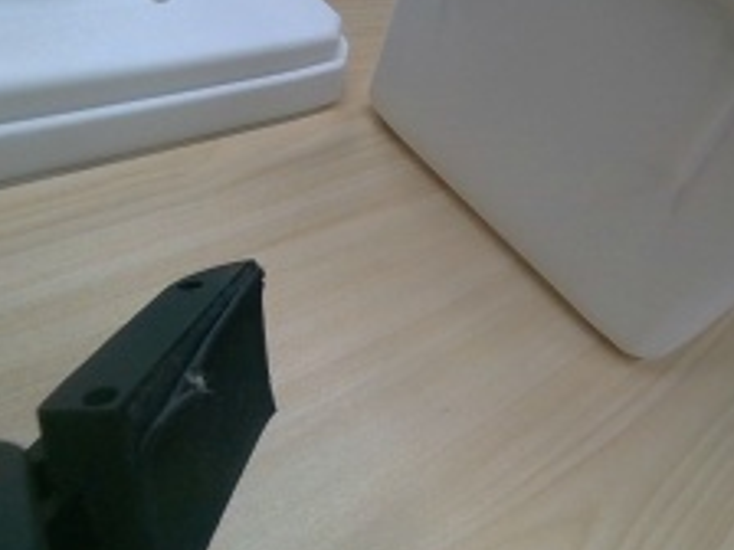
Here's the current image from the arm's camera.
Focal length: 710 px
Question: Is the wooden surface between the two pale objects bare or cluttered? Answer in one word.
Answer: Bare

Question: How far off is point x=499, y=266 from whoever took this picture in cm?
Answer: Approximately 26.6 centimetres.

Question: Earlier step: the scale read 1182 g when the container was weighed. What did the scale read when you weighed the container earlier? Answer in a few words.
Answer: It read 1182 g

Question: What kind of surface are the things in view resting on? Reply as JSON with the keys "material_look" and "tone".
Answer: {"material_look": "wood grain", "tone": "light"}

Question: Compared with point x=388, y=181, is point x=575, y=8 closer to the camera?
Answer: Yes.

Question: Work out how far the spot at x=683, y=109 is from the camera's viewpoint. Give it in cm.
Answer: Approximately 19.7 centimetres.

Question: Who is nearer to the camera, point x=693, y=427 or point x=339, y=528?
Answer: Point x=339, y=528.

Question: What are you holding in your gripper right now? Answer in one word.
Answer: Nothing

